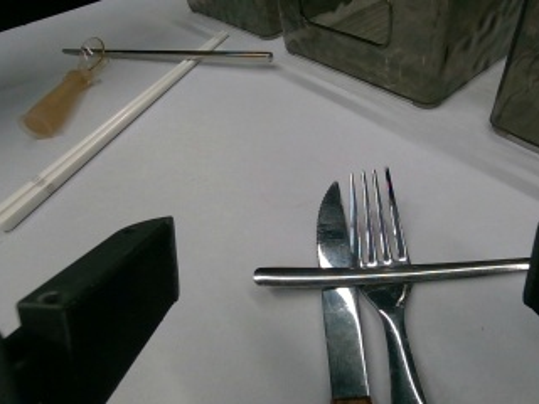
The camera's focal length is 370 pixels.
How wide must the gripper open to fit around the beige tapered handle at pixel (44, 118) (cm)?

Roughly 2.1 centimetres

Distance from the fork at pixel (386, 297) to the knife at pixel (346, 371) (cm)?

Roughly 3.3 centimetres

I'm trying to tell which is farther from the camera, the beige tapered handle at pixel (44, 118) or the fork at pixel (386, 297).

The beige tapered handle

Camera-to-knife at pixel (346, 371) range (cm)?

Roughly 12.7 centimetres

